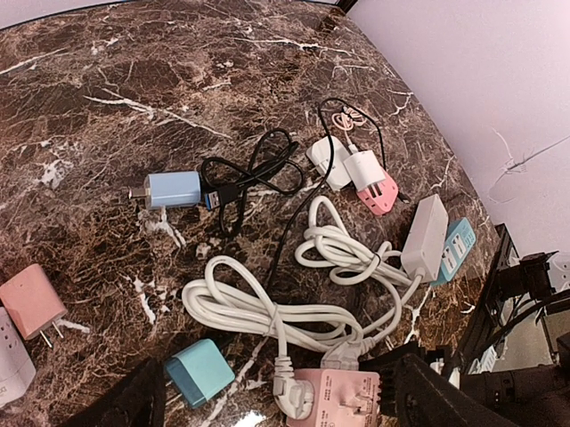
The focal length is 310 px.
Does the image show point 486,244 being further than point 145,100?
Yes

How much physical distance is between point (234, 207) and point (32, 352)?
23.0 centimetres

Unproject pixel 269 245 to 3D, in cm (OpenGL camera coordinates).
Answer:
(-0.8, -3.0, -30.4)

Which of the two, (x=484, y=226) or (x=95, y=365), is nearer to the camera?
(x=95, y=365)

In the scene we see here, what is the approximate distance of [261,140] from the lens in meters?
0.33

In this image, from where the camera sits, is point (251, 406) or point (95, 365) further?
point (251, 406)

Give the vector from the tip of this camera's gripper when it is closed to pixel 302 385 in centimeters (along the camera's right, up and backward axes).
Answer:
(1.8, -8.3, -12.6)

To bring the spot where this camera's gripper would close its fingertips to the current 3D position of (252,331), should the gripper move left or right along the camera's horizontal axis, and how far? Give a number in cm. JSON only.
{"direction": "left", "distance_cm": 2.3}

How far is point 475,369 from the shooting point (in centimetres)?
39.4

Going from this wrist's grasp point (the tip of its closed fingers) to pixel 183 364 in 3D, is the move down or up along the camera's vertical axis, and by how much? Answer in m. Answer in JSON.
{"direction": "down", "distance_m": 0.056}

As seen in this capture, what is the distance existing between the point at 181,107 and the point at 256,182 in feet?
0.40

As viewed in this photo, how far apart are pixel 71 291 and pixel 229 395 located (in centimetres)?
15.8

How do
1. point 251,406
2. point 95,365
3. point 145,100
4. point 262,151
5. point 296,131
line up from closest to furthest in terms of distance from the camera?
1. point 95,365
2. point 251,406
3. point 145,100
4. point 262,151
5. point 296,131

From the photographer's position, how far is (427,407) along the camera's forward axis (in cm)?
7.0

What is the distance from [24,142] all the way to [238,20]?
1.211 ft

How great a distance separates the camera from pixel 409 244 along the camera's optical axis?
361 mm

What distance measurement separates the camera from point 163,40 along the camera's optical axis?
336 mm

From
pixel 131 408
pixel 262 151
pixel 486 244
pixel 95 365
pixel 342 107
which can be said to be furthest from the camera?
pixel 486 244

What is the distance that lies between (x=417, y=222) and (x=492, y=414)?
1.245ft

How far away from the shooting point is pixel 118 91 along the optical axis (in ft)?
0.93

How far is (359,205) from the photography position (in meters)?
0.39

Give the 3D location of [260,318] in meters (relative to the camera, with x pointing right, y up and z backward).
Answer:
(-0.014, -0.085, -0.243)

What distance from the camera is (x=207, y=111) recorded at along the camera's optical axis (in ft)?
1.08

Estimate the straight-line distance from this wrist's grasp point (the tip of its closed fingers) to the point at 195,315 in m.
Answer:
0.15

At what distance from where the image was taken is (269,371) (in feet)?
0.84

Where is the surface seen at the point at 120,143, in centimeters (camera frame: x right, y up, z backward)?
(-15.2, 6.9, -26.6)

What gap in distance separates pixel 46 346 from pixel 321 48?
1.927 feet
